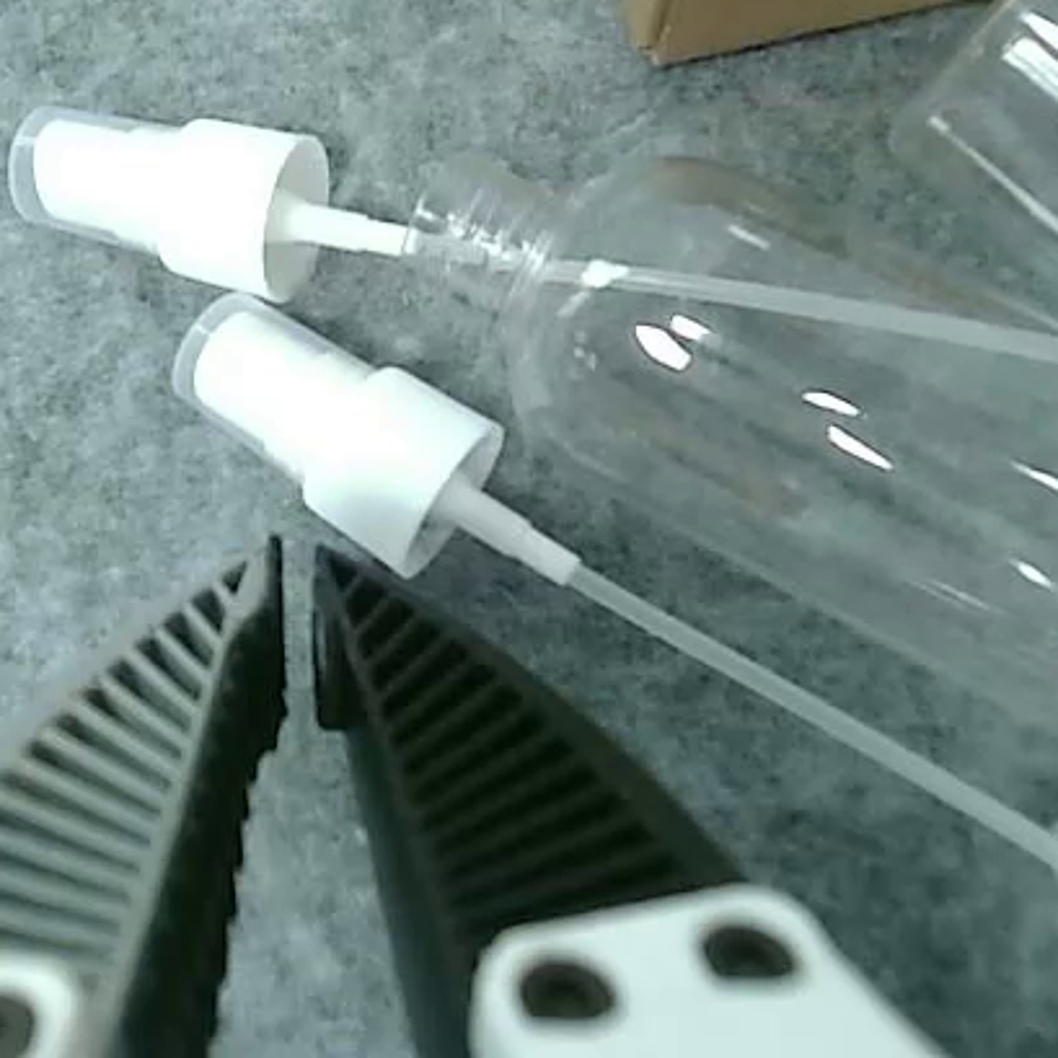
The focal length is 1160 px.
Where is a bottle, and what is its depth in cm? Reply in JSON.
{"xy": [973, 482], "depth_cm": 15.0}
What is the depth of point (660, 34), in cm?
17.7
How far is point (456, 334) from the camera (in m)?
0.174
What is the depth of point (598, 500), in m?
0.165
